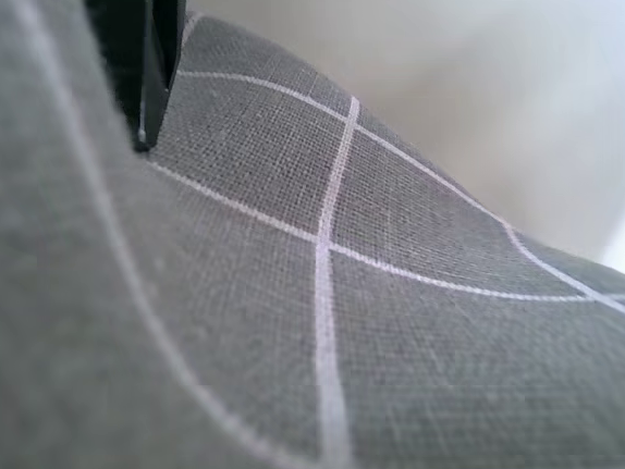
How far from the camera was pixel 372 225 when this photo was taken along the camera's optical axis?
0.278 feet

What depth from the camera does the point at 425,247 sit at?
8.7 centimetres

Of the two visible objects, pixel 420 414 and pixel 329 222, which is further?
pixel 329 222

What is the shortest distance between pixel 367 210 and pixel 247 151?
2.6 cm

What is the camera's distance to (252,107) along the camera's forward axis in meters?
0.090

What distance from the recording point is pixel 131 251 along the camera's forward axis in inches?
1.87

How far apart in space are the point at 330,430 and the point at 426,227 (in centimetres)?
5.7

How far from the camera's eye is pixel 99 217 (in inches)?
1.84

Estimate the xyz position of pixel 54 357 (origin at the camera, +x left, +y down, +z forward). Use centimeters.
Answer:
(2.9, 1.4, 4.7)

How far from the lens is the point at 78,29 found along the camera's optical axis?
0.047m

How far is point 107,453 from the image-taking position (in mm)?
32

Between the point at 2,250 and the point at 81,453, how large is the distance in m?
0.031

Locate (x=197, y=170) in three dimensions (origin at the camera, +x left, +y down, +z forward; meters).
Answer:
(0.020, -0.011, 0.075)

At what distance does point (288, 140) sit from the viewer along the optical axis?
0.089 metres

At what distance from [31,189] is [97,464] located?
0.088ft

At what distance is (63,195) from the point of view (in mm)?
44

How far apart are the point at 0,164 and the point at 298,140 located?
2.27 inches

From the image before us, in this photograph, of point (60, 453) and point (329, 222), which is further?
point (329, 222)

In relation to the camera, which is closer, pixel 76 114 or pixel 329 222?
pixel 76 114

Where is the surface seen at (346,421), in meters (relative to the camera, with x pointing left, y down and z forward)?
(-0.004, 0.020, 0.046)
